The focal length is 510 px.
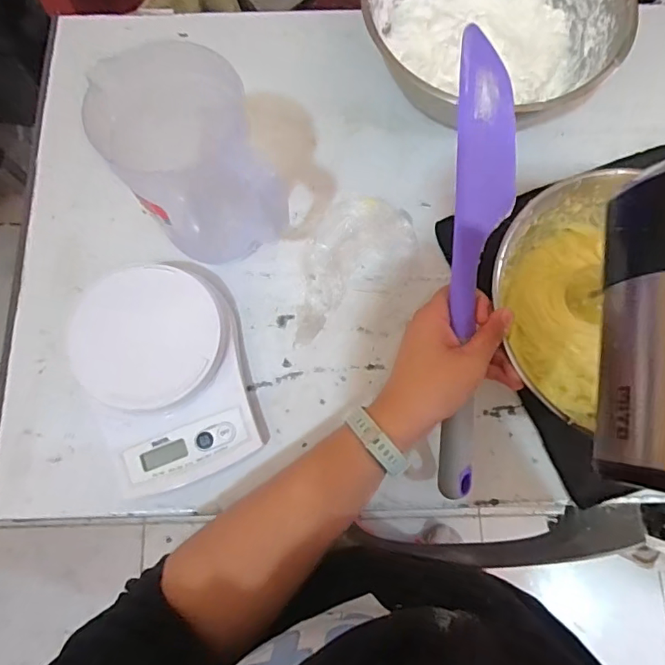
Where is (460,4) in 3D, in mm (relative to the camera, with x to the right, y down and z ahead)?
(130, -333, 514)

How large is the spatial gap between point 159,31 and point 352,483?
0.52m

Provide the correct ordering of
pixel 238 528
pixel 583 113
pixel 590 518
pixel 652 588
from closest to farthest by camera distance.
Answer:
pixel 238 528 → pixel 590 518 → pixel 583 113 → pixel 652 588

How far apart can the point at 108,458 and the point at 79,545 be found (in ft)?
3.21

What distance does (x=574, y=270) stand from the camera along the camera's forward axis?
43.7 cm

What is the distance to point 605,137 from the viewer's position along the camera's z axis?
0.53 metres

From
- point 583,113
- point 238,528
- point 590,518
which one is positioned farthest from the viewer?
point 583,113

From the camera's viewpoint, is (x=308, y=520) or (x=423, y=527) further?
(x=423, y=527)

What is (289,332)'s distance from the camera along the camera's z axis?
18.54 inches

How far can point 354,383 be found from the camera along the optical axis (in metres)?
0.46

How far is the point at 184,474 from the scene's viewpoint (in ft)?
1.40

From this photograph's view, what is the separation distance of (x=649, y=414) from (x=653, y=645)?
1.21 meters

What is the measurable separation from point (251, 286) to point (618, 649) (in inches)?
50.51

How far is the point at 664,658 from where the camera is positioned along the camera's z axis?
112.3 centimetres

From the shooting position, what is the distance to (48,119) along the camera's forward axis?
0.52 m

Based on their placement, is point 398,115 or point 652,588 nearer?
point 398,115

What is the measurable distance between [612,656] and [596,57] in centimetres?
129.6

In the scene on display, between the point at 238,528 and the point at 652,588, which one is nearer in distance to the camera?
the point at 238,528

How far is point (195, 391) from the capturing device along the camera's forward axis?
42.6cm

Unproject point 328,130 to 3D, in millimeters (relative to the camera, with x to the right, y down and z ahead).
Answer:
(-4, -211, 526)

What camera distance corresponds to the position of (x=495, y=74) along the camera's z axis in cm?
34.5

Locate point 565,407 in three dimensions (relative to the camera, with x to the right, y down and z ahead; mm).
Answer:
(192, 61, 416)

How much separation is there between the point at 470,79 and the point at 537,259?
7.36 inches
